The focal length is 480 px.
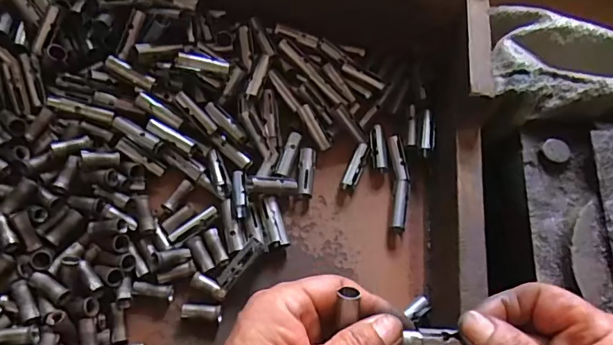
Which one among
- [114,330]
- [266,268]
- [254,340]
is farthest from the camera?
[266,268]

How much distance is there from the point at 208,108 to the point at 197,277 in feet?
0.401

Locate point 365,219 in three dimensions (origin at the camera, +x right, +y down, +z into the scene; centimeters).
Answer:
(4.3, 3.5, 35.2)

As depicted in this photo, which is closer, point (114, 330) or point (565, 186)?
point (114, 330)

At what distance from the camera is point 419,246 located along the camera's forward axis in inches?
13.61

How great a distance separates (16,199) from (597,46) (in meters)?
0.422

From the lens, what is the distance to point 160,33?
13.65 inches

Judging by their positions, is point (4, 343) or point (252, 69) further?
point (252, 69)

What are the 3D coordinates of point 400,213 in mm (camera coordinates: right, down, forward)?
(67, 29, 346)

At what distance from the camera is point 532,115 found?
13.89 inches

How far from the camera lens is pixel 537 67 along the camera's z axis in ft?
1.170

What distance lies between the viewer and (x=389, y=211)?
355 mm

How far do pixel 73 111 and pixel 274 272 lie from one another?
7.11 inches

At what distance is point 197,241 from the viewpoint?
1.077 feet

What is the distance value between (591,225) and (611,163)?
0.046 m

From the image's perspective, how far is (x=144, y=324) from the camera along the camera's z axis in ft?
1.025

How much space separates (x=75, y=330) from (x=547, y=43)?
15.26 inches

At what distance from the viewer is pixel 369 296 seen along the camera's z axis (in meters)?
0.245

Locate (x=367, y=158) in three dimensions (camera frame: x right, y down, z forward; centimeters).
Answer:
(4.6, -1.0, 36.6)

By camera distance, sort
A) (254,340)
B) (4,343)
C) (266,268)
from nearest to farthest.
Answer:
1. (254,340)
2. (4,343)
3. (266,268)

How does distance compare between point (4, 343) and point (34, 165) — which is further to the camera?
point (34, 165)

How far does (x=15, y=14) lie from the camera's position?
342mm

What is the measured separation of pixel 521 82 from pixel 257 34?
0.200 metres
